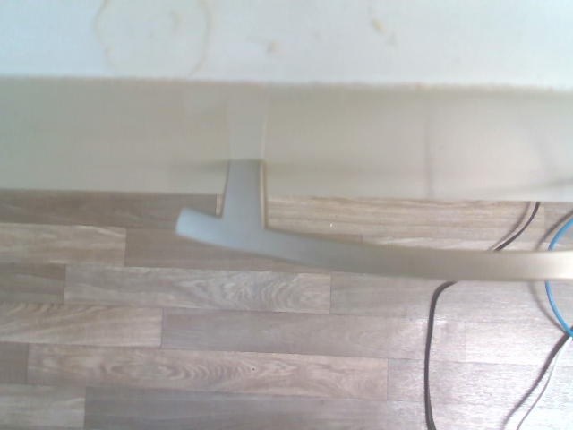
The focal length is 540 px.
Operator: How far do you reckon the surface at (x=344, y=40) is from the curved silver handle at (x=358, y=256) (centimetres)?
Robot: Approx. 6.6 centimetres.
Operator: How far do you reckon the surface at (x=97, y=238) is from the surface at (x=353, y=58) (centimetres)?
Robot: Approx. 91.1 centimetres.
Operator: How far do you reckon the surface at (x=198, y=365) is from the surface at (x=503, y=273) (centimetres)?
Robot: Approx. 82.7 centimetres.
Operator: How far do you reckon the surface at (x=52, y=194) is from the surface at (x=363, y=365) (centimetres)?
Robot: Approx. 59.9 centimetres.
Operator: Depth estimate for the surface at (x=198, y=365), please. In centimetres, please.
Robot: Approx. 90.2 centimetres.
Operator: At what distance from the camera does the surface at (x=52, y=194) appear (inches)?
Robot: Approx. 36.9 inches.
